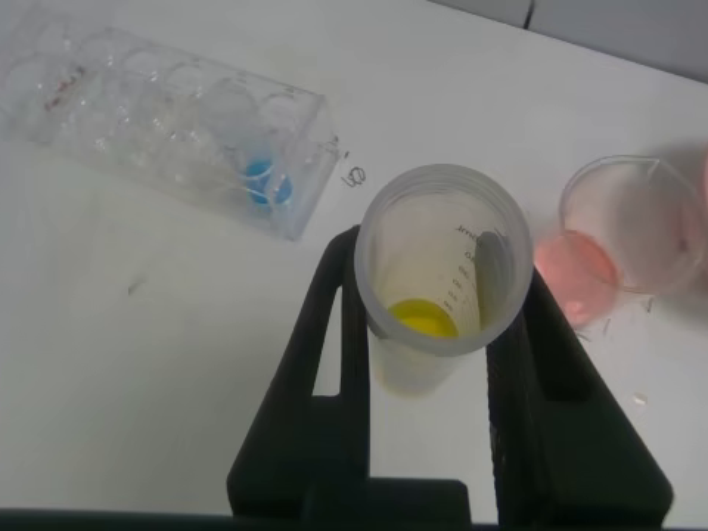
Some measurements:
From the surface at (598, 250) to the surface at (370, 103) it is 21.5 cm.
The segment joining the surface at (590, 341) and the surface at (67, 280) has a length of 38.6 cm.
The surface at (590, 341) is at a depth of 32.3 cm.
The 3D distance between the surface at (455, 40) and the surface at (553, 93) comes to 9.8 cm.
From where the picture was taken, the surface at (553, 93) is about 39.1 cm away.
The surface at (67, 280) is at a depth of 37.3 cm.
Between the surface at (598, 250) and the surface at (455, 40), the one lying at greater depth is the surface at (455, 40).
